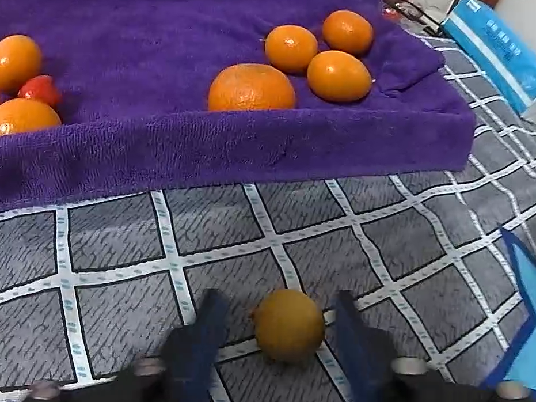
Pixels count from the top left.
Which direction, left or right in the image, do you nudge the small red fruit located at (39, 92) to move it nearer the small yellow fruit located at (288, 325)? right
Of the small red fruit located at (39, 92) or the small yellow fruit located at (288, 325), which one would someone be wrong to call the one on the left in this photo? the small yellow fruit
Which side of the frame should the arm head for if it wants to avoid the purple towel located at (169, 148): right or left? right
